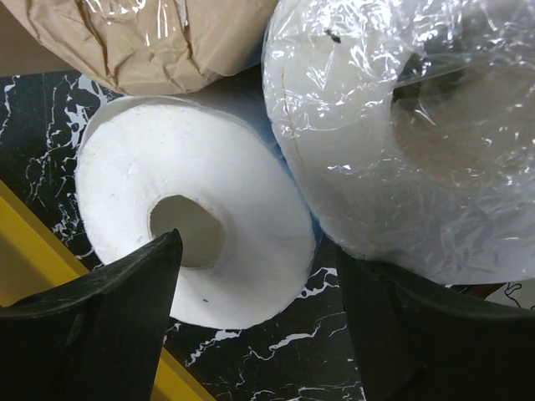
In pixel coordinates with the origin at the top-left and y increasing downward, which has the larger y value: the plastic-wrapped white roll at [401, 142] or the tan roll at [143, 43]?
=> The plastic-wrapped white roll
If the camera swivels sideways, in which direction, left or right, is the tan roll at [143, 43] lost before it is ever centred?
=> Right
